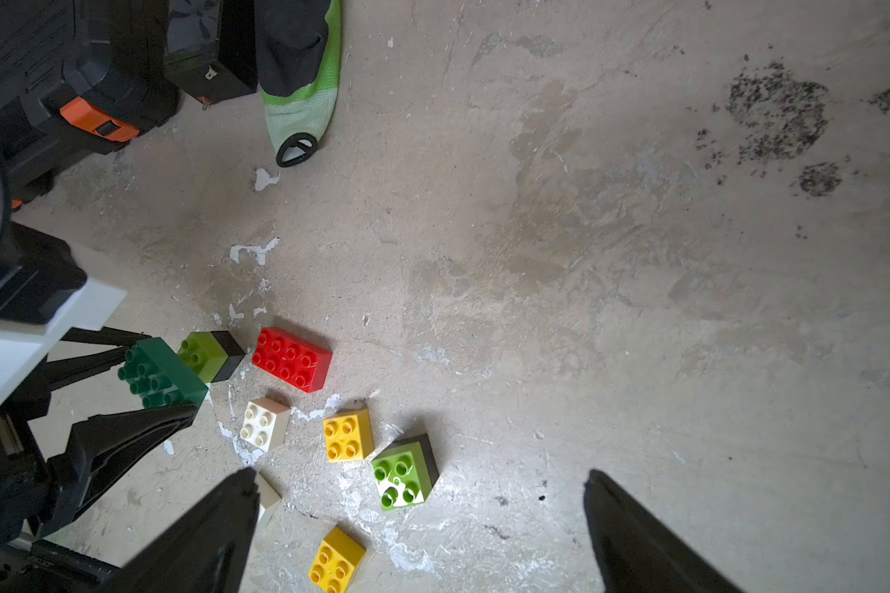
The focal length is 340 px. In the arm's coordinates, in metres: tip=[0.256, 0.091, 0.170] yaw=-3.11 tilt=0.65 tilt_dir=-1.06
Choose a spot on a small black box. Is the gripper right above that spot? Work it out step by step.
Small black box: pixel (210, 36)
Going straight down, the gripper lands at: (488, 396)
Error right in the image ~ -0.226 m
Error up in the image ~ 0.283 m
Image right, in the arm's axes = (cos(yaw), sin(yaw)) = (cos(-3.11), sin(-3.11)) = (-1.000, -0.032)
Image up, in the arm's axes = (-sin(yaw), cos(yaw)) = (0.032, -1.000)
Move = error right * image right + error up * image up = -0.226 * (-1.000, -0.032) + 0.283 * (0.032, -1.000) = (0.235, -0.276) m
New position = tip + move = (0.256, 0.091) + (0.235, -0.276) = (0.491, -0.185) m
Distance to move = sqrt(0.235**2 + (-0.276)**2) = 0.362 m
Lined up (within 0.02 m)? 0.362 >= 0.02, so no
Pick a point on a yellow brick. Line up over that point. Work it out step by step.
Yellow brick: pixel (337, 559)
Going straight down, the gripper lands at: (488, 396)
Error right in the image ~ -0.114 m
Error up in the image ~ -0.118 m
Image right, in the arm's axes = (cos(yaw), sin(yaw)) = (cos(-3.11), sin(-3.11)) = (-1.000, -0.032)
Image up, in the arm's axes = (-sin(yaw), cos(yaw)) = (0.032, -1.000)
Move = error right * image right + error up * image up = -0.114 * (-1.000, -0.032) + (-0.118) * (0.032, -1.000) = (0.110, 0.122) m
New position = tip + move = (0.256, 0.091) + (0.110, 0.122) = (0.366, 0.213) m
Distance to move = sqrt(0.110**2 + 0.122**2) = 0.164 m
Lined up to begin with (within 0.02 m)? 0.164 >= 0.02, so no
